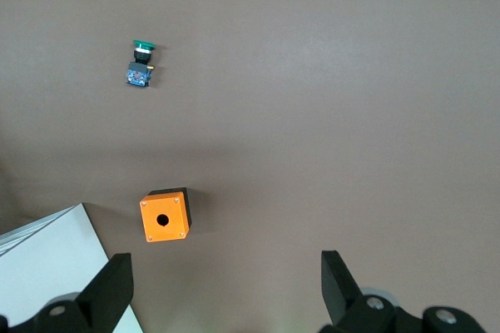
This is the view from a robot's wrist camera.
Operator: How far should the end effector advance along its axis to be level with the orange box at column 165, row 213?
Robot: 0.395 m
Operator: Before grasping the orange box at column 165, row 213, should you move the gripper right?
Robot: No
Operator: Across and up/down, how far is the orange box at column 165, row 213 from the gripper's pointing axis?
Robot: 0.131 m to the left, then 0.116 m down
